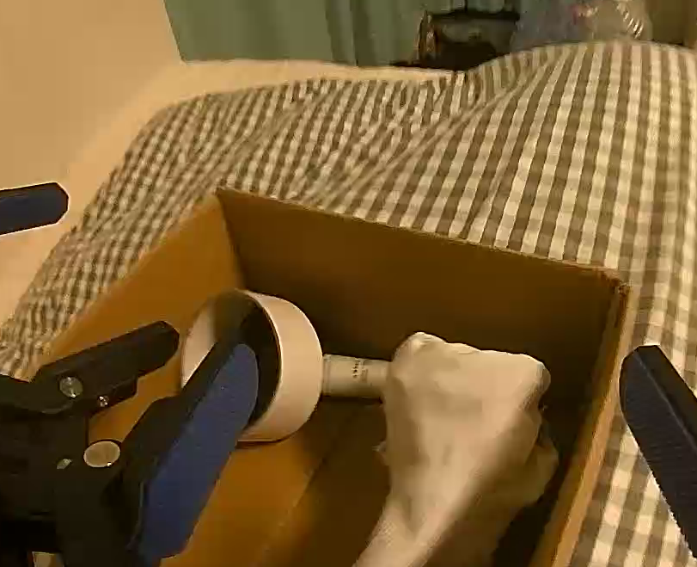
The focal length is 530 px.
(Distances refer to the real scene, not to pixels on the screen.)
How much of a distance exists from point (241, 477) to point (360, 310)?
0.344 feet

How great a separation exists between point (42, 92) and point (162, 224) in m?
0.369

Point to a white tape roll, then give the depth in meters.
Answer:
(293, 358), 0.240 meters

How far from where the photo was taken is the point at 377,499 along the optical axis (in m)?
0.246

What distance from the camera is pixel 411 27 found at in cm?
186.8

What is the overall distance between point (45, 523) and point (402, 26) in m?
2.021

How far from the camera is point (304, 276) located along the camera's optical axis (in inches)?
10.73

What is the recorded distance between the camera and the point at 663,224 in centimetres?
30.5

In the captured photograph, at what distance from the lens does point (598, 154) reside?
347mm

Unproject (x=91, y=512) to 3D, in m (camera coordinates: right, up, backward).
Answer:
(-0.039, -0.035, -0.067)

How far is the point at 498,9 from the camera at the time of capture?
210.2 cm

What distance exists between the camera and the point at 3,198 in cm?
17.8

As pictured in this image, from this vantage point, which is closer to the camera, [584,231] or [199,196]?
[584,231]

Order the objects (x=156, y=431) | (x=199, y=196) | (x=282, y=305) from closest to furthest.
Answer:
(x=156, y=431)
(x=282, y=305)
(x=199, y=196)

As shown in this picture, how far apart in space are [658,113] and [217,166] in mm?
464

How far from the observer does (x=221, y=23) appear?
3.559ft

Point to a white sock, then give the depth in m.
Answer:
(449, 451), 0.188 m

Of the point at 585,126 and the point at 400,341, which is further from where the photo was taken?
the point at 585,126

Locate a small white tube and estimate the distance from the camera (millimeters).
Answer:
(357, 371), 267 millimeters

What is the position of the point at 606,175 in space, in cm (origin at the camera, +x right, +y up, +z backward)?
(18.1, 7.4, -33.7)

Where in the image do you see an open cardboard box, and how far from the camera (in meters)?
(399,253), 0.227 meters
